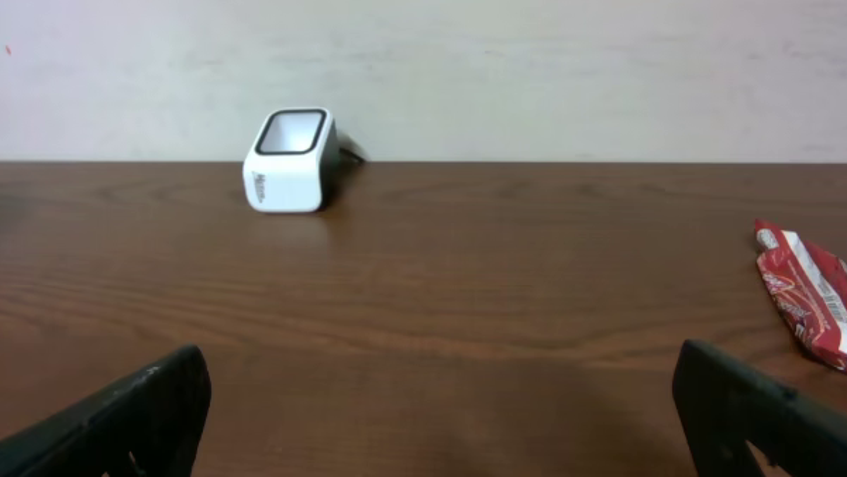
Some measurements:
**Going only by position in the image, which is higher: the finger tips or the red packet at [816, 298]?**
The red packet at [816, 298] is higher in the image.

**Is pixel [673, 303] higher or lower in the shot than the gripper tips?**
Pixel [673, 303] is higher in the shot.

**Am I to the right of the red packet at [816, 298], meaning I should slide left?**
No

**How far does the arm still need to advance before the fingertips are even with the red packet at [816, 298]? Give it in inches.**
8.1 inches in the pointing direction.

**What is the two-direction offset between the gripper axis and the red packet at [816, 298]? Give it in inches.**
It's 10.9 inches right and 4.6 inches down.

